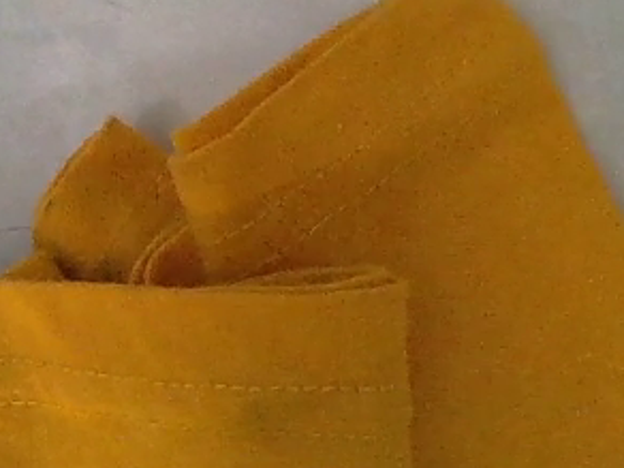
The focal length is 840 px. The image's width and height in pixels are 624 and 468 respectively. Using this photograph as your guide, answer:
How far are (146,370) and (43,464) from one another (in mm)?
23

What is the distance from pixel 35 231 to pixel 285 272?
5.1 centimetres

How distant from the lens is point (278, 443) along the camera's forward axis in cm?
12.1

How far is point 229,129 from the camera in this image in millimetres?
134

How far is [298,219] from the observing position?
5.32 inches

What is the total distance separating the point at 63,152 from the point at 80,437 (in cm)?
5.6

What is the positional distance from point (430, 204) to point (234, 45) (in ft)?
0.136

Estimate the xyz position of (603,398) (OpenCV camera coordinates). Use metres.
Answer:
(0.044, 0.025, 0.133)

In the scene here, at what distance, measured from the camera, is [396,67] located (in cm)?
12.8

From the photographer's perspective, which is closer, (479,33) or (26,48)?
(479,33)

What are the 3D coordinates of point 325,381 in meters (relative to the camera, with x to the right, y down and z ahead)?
(0.002, 0.021, 0.122)

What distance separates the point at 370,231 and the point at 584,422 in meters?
0.044

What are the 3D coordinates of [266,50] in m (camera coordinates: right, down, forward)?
(-0.008, -0.030, 0.138)

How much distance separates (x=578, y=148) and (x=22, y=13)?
9.9 centimetres

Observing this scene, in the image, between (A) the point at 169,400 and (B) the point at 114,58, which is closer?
(A) the point at 169,400

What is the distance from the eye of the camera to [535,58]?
0.125 m

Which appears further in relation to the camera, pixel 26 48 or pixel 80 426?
pixel 26 48

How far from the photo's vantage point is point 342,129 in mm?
130

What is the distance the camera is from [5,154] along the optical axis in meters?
0.159

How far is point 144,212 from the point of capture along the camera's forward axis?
0.148 m

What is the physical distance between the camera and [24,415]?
5.00 inches
